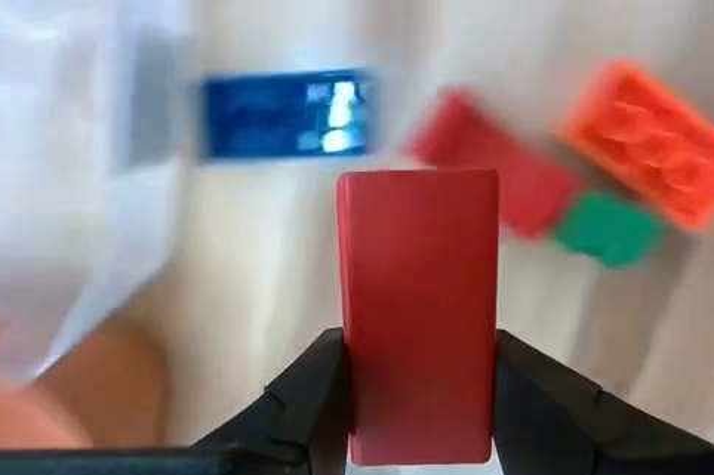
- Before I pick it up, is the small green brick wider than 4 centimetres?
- No.
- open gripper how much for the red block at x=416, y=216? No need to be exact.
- Roughly 3 centimetres.
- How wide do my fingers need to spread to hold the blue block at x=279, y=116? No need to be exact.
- Roughly 3 centimetres.
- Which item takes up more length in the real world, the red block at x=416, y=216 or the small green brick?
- The red block.
